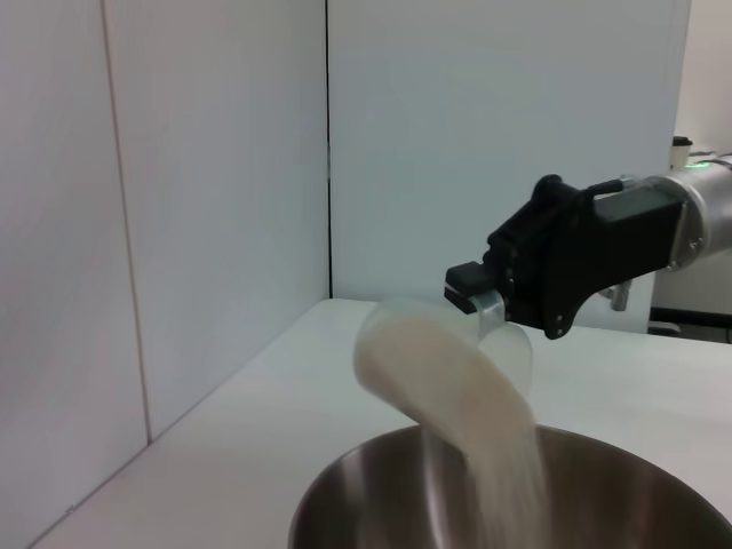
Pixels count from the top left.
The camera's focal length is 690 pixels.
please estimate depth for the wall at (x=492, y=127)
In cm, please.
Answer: 78.7
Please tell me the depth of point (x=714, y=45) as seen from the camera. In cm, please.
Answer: 216.1
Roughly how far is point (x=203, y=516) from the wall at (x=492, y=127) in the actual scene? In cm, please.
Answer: 51.7
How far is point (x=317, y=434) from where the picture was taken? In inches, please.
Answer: 23.6
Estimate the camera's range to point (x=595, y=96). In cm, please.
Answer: 74.2
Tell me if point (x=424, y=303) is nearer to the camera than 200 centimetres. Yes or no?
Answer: Yes
